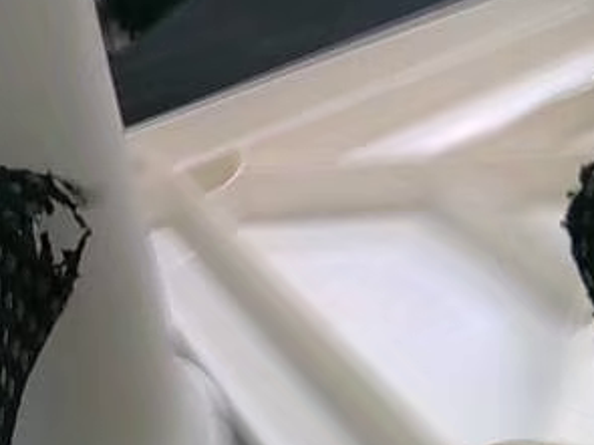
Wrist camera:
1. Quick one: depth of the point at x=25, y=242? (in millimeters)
85 mm
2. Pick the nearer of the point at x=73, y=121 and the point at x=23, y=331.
the point at x=23, y=331
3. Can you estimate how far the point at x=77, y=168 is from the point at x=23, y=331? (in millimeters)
35 mm
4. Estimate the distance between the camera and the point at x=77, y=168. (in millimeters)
112 mm
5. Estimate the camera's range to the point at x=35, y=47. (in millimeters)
99 mm
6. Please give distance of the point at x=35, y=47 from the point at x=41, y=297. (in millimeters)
32 mm
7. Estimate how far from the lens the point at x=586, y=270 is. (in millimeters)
96 mm
